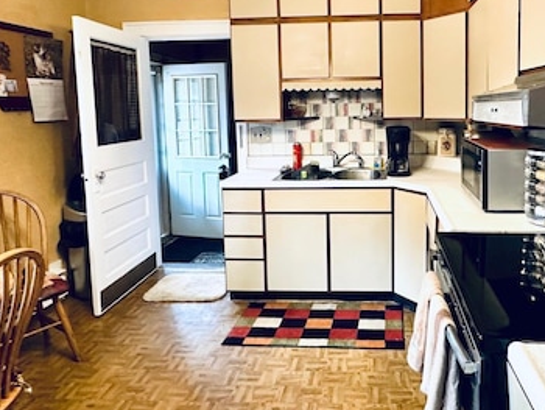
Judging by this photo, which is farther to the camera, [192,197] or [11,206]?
[192,197]

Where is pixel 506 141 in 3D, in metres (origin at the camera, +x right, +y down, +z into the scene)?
(1.23, -0.33, 2.04)

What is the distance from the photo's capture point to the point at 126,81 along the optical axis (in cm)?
340

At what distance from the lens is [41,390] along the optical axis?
256 centimetres

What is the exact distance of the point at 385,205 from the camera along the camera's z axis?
2.81 meters

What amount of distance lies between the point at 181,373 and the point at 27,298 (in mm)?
994

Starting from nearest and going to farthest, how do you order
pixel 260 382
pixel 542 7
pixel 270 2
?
pixel 542 7 < pixel 260 382 < pixel 270 2

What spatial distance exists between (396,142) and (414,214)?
1.80 ft

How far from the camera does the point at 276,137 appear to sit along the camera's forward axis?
11.5ft

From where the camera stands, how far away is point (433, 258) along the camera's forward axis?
1695mm

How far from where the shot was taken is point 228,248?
318 centimetres

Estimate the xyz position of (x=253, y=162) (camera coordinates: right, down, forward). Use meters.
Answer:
(-0.13, -0.36, 3.60)

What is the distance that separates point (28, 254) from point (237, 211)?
1463mm

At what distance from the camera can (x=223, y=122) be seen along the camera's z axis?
4.52 meters

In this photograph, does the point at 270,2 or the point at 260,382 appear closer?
the point at 260,382

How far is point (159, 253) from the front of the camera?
13.2 feet

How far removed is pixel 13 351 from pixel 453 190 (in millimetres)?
2084

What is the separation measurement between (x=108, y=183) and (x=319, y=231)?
1482 millimetres

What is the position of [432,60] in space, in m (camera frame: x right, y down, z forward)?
(1.09, -0.99, 2.67)

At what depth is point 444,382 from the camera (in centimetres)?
113

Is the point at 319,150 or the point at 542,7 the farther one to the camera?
the point at 319,150

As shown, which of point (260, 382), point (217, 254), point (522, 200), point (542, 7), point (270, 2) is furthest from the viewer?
point (217, 254)

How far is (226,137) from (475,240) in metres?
3.34
